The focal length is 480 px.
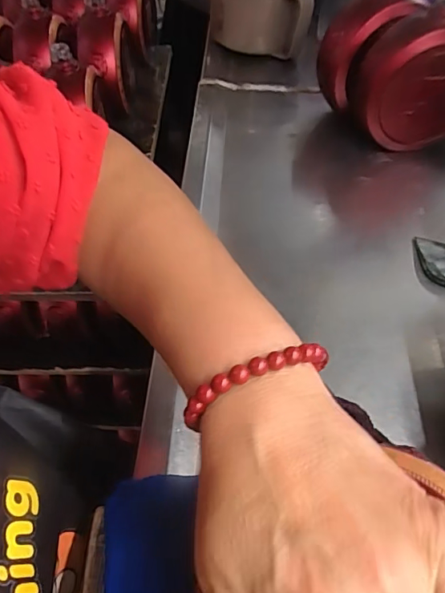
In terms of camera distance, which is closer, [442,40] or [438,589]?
[438,589]

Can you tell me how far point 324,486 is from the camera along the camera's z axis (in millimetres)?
155

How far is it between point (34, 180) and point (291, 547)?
0.20 meters

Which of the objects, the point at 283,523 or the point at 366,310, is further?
the point at 366,310

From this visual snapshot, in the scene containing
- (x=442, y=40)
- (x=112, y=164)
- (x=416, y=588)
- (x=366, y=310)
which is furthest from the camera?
(x=366, y=310)

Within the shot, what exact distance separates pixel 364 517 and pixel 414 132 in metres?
0.53

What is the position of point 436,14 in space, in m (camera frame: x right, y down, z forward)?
(0.217, -0.283, 0.519)

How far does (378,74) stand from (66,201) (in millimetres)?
408

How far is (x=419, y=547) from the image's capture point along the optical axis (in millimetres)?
144

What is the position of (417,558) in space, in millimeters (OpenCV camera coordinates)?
(60, 81, 142)

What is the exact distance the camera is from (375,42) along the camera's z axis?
54.8 cm

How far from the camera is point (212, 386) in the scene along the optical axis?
0.596 feet

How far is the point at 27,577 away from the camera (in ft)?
0.67

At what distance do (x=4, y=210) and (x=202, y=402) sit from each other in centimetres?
14.0

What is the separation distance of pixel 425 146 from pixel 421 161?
1.8 cm

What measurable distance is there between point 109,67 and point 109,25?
0.07 m

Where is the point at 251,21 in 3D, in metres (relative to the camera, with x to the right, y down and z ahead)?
(0.040, -0.386, 0.716)

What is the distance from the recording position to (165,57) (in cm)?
90.4

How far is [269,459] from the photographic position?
0.16m

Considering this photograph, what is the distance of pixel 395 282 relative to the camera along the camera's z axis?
2.253 ft

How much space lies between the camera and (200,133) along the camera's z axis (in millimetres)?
761

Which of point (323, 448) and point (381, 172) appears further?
point (381, 172)

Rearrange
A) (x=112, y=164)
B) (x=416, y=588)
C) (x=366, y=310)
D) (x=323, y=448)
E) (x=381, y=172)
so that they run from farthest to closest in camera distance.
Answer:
1. (x=366, y=310)
2. (x=381, y=172)
3. (x=112, y=164)
4. (x=323, y=448)
5. (x=416, y=588)
